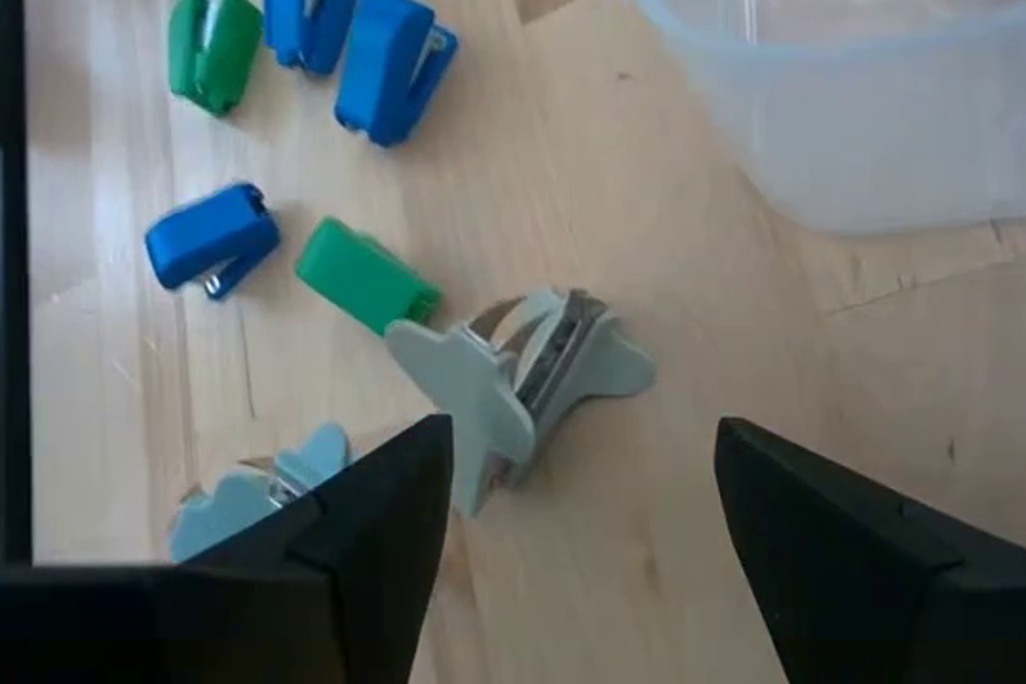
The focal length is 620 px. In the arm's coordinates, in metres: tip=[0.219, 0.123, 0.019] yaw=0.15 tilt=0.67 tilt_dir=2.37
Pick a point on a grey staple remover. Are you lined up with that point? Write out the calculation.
Grey staple remover: pixel (523, 377)
Where the gripper would land if lowered straight down: (648, 446)
Gap right in the picture ≈ -0.024 m
Gap up in the picture ≈ 0.016 m
Picture right, in the arm's axes = (cos(yaw), sin(yaw)) = (cos(0.15), sin(0.15)) = (0.989, 0.149)
Picture up, in the arm's axes = (-sin(yaw), cos(yaw)) = (-0.149, 0.989)
Move = gap right × picture right + gap up × picture up = -0.024 × (0.989, 0.149) + 0.016 × (-0.149, 0.989) = (-0.026, 0.012) m
New position = tip + move = (0.219, 0.123) + (-0.026, 0.012) = (0.193, 0.135) m
Distance to move = √((-0.026)² + 0.012²) = 0.029 m
Lined up (within 0.02 m)? 0.029 ≥ 0.02, so no
